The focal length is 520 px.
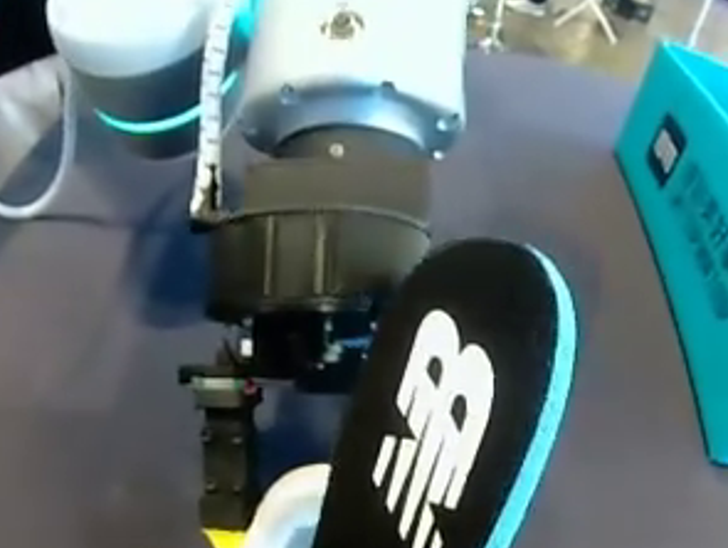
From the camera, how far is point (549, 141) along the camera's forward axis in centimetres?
50.9

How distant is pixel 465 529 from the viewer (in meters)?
0.09

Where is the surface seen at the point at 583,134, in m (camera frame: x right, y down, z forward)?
(0.233, -0.166, 0.529)

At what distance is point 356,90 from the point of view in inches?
7.20

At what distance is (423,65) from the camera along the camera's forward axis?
0.19 metres

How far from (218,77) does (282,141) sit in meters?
0.05

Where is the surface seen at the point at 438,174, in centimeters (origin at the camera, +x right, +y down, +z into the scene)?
(6.2, -8.9, 44.9)

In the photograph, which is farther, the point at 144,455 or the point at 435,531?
the point at 144,455

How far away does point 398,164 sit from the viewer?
0.19m

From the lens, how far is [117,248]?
385 mm

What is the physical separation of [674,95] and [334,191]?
365 millimetres

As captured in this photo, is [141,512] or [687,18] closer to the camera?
[141,512]

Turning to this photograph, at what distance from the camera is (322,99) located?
0.19m

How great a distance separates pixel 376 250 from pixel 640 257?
0.34 m

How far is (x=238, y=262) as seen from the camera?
0.14 m

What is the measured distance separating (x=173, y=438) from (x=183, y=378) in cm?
8.8

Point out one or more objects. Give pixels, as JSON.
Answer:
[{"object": "insole", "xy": [438, 448]}]

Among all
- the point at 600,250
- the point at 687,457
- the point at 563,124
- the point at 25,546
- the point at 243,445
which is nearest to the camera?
the point at 243,445
